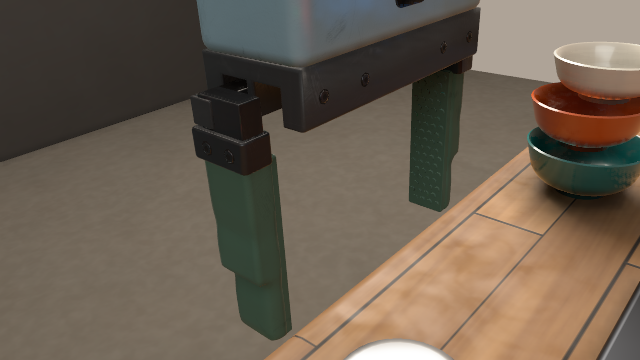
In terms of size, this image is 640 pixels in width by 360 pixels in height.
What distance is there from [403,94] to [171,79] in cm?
132.4

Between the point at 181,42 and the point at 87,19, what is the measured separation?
554mm

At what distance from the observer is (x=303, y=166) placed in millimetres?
2325

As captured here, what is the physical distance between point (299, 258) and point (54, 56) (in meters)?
1.68

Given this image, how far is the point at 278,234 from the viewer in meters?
0.19

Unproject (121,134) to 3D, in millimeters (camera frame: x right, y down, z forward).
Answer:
(-1008, -231, 2761)

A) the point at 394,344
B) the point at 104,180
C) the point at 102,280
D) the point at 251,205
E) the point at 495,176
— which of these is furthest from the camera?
the point at 104,180

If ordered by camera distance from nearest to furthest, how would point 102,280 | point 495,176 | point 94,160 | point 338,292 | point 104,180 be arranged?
point 495,176 < point 338,292 < point 102,280 < point 104,180 < point 94,160

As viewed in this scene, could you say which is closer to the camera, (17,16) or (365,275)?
(365,275)

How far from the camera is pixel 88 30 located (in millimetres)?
2658

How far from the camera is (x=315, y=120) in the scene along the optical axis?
0.17 meters

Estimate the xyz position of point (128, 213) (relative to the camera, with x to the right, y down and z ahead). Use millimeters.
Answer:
(-717, 125, 2035)

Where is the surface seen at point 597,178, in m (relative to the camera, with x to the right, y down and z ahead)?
(0.226, -0.001, 0.442)

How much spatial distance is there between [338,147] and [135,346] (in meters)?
1.35

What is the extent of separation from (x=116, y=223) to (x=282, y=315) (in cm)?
191.7

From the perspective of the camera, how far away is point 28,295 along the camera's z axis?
162.3 centimetres

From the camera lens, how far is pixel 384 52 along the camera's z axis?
0.603ft

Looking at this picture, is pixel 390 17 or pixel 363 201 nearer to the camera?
pixel 390 17

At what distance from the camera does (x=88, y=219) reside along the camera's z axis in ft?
6.59

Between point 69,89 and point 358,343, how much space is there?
2701 mm

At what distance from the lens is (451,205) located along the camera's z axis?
1.98 meters

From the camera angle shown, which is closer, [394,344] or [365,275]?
[394,344]

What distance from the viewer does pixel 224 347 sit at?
1.39 meters
